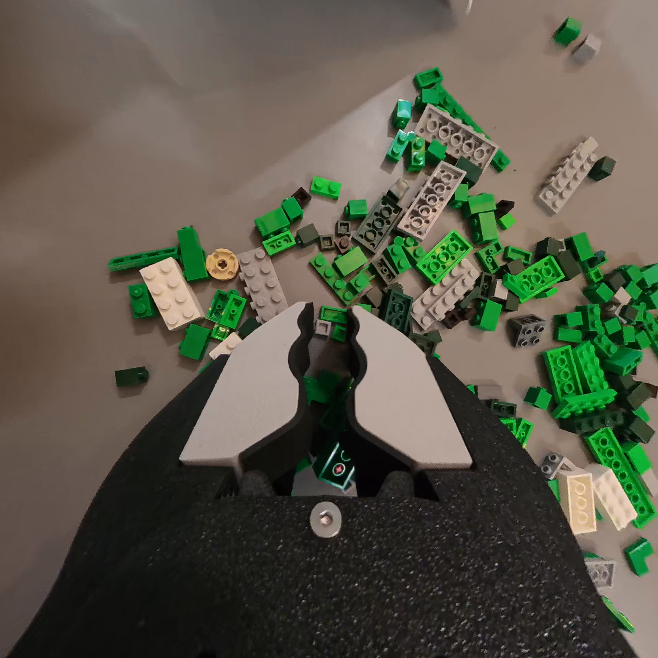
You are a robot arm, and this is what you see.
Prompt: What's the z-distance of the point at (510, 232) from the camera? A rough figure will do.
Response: 17 centimeters

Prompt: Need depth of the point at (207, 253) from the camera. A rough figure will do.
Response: 15 centimeters

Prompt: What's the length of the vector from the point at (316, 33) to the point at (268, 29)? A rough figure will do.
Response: 3 centimeters

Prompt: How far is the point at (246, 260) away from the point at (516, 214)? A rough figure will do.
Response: 16 centimeters

